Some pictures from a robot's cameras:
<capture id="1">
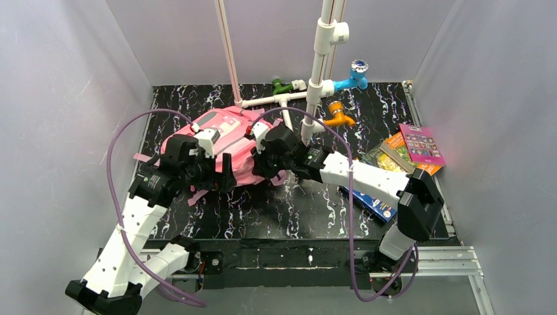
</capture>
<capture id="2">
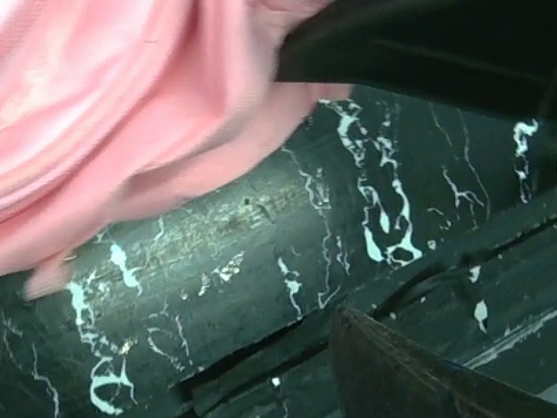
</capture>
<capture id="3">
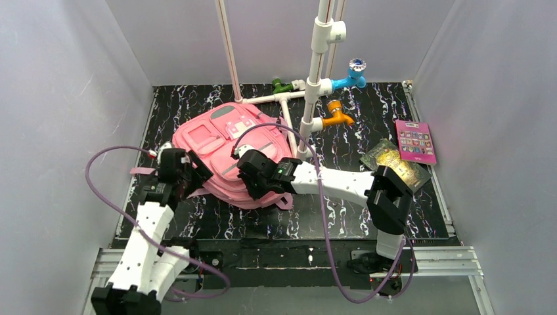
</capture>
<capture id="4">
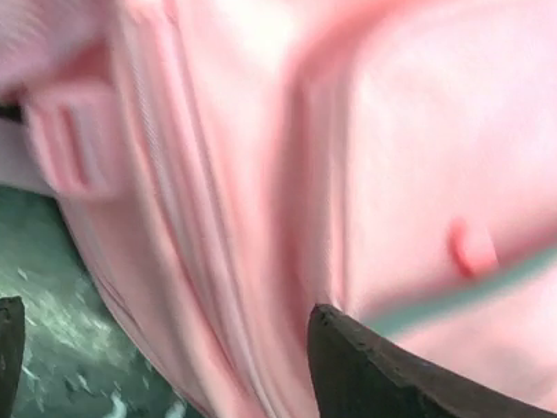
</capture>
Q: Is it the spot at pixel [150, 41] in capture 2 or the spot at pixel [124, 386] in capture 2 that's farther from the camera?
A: spot at pixel [124, 386] in capture 2
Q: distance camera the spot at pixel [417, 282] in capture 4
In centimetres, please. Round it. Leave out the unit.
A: 19
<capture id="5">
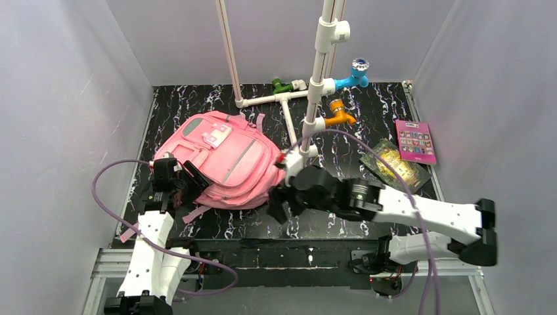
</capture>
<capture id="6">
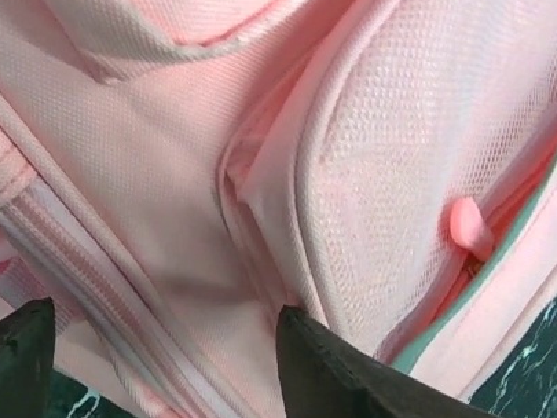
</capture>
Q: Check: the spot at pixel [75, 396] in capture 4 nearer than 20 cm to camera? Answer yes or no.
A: No
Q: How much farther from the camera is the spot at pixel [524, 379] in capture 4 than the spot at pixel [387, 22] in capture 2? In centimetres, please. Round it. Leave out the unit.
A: 8
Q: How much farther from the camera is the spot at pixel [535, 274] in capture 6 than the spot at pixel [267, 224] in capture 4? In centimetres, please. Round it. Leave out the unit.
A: 5
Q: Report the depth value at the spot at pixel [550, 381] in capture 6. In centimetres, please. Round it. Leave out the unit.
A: 60
